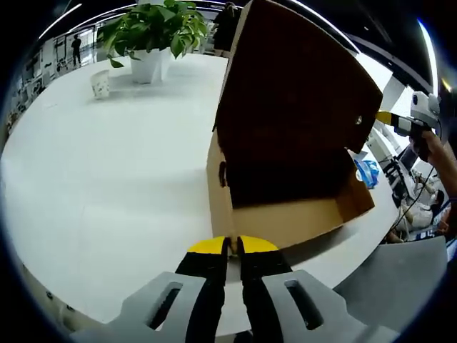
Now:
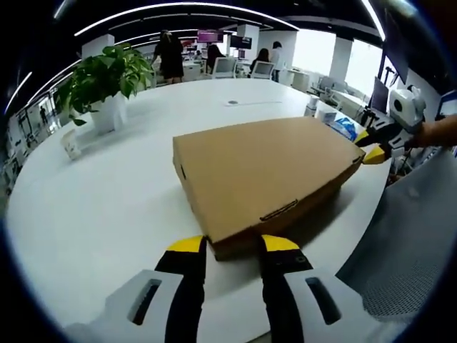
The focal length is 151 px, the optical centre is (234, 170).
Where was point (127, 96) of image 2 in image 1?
[175, 55]
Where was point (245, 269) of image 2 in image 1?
[235, 273]
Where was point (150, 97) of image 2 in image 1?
[195, 62]
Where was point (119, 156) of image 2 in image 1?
[147, 112]
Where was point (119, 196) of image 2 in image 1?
[135, 156]
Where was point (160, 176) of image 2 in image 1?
[184, 150]
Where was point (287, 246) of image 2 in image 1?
on the gripper
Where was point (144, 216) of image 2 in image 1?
[155, 188]
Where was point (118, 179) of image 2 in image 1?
[139, 137]
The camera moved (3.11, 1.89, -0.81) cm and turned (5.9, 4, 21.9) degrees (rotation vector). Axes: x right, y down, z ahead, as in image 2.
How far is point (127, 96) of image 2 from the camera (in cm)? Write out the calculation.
Same point in image 1: (175, 55)
Lens distortion: too large to triangulate
Estimated depth ~ 30.3 cm
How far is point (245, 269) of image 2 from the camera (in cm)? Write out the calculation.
Same point in image 1: (235, 273)
Lens distortion: too large to triangulate
Estimated depth ~ 16.3 cm
